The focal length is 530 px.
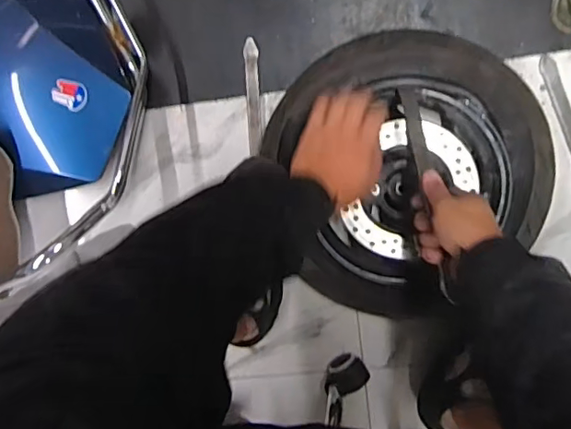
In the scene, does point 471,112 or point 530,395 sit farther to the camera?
point 471,112

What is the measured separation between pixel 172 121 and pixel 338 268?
32.7cm

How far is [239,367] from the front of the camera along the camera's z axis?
0.817 metres

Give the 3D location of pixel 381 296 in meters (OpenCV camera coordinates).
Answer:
(0.132, 0.113, 0.749)

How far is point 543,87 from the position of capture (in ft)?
2.479

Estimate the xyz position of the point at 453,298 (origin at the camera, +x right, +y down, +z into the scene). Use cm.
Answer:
(18.0, 8.9, 58.5)

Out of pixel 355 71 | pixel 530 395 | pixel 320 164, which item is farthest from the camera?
pixel 355 71

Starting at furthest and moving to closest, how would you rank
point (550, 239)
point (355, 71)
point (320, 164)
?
point (550, 239), point (355, 71), point (320, 164)

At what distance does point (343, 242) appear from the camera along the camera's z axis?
0.719 m

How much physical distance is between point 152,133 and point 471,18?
48.5 cm

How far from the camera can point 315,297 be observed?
0.817 metres

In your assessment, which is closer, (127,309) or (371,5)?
(127,309)

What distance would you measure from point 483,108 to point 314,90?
0.219m

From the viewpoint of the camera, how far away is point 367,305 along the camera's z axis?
76.6 cm

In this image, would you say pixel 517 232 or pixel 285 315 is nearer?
pixel 517 232

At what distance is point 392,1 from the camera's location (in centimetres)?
74.9

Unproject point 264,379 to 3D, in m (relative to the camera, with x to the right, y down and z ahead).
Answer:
(-0.033, 0.252, 0.826)

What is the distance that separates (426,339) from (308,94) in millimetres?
392

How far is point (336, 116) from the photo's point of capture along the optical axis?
0.627 meters

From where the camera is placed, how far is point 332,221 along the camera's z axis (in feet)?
2.340

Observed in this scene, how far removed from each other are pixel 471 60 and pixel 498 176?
15.5cm

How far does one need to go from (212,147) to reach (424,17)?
355 mm

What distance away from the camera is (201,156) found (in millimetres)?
798
